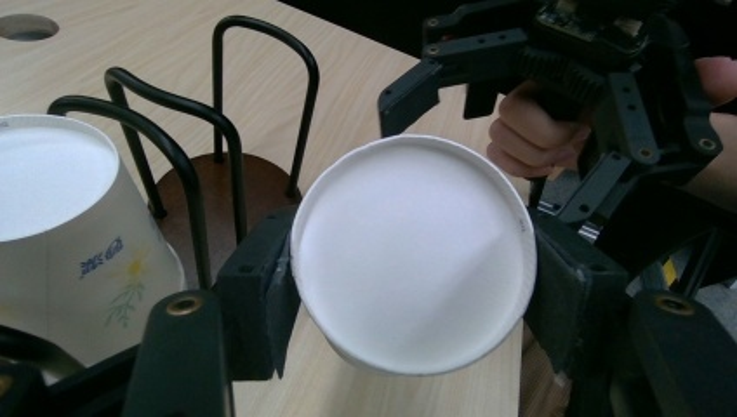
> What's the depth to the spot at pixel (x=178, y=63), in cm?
37.9 cm
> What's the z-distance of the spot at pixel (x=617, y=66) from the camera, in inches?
6.2 in
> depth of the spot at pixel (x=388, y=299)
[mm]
81 mm
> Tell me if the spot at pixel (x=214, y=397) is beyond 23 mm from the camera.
yes
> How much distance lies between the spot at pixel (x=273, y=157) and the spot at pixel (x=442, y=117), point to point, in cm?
20.6 cm
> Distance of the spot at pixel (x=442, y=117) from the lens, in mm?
434 mm
